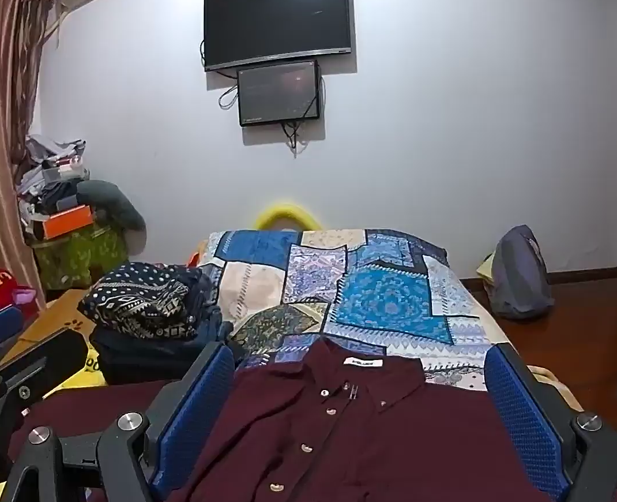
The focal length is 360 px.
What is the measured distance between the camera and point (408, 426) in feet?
1.340

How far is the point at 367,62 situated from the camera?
145.1cm

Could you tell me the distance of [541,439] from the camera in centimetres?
7.0

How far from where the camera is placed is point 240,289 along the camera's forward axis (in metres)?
0.880

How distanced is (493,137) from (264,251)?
1248 mm

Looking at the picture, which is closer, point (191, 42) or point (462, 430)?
point (462, 430)

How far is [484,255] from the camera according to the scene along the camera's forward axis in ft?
5.548

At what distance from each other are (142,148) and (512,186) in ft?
6.317

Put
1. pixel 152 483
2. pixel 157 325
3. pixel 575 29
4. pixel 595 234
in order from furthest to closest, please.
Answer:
pixel 595 234, pixel 575 29, pixel 157 325, pixel 152 483

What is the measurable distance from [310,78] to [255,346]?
48.11 inches

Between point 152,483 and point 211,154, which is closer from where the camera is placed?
point 152,483

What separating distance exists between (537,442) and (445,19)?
1.792 metres

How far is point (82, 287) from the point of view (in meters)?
1.520

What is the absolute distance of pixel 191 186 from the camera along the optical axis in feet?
5.700

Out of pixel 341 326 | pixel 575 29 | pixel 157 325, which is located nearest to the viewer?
pixel 157 325

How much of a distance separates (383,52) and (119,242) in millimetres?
1664

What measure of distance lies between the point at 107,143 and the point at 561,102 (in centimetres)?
243.9

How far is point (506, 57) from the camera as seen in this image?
134.3 cm

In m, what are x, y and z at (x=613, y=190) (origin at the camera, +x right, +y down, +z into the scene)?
(1.719, -0.363, 1.454)

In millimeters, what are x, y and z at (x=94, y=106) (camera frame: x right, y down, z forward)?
(-1246, -807, 1639)

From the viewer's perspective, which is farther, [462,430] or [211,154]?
[211,154]

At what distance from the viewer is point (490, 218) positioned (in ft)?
5.319

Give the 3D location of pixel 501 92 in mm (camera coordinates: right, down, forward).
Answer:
(909, -778, 1409)
